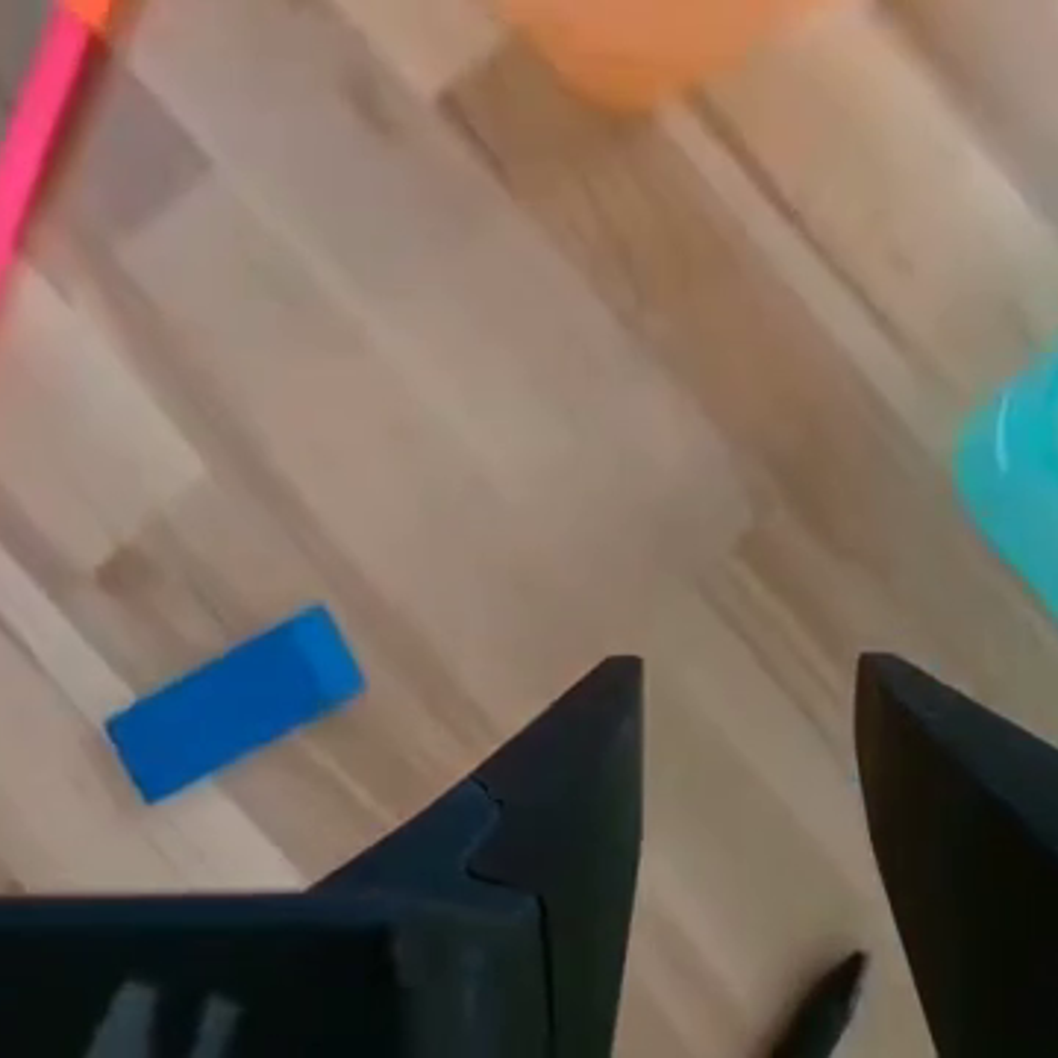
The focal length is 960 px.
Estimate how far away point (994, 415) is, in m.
0.220
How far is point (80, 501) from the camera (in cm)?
20.5
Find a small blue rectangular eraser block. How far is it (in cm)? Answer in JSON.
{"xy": [233, 706], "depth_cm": 19.9}
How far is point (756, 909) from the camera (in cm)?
21.4
